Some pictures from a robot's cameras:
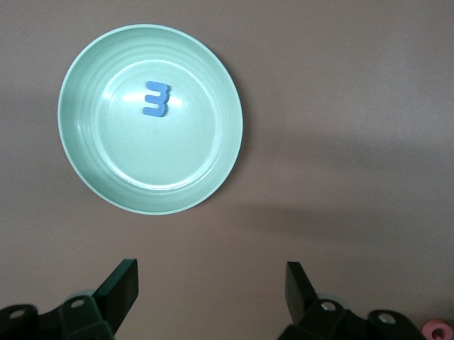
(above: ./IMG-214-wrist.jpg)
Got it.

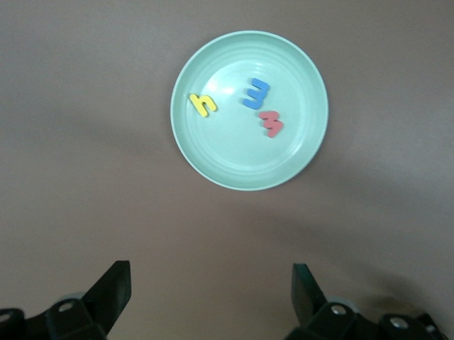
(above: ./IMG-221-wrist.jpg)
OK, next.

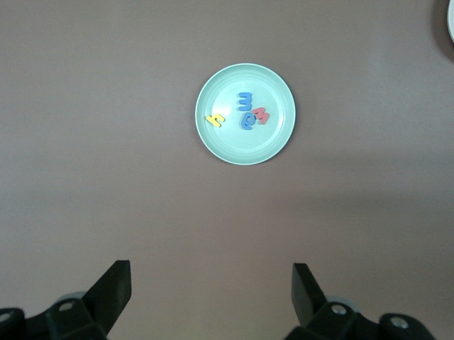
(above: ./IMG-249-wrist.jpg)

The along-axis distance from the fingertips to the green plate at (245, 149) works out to four hundred twenty millimetres.
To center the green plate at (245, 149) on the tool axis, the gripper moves forty-three millimetres to the right and seventy-six millimetres up.
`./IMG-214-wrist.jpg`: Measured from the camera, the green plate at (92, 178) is three hundred twelve millimetres away.
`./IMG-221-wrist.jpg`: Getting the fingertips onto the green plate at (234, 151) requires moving seventeen millimetres to the right, seventy-two millimetres up and two hundred twenty-four millimetres forward.
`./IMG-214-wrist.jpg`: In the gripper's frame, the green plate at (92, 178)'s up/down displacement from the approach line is forty-three millimetres up.
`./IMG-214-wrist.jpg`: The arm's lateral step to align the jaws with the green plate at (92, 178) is one hundred forty-six millimetres to the left.
